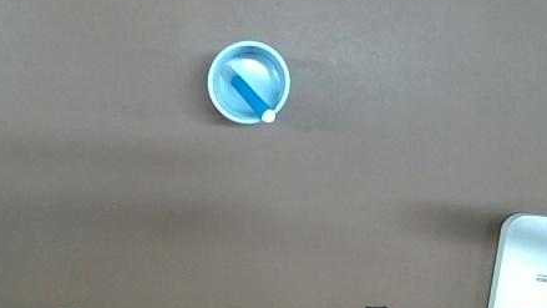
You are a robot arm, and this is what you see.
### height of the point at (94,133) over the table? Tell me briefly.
Its height is 0.0 centimeters.

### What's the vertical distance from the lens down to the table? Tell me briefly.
It's 62.7 centimeters up.

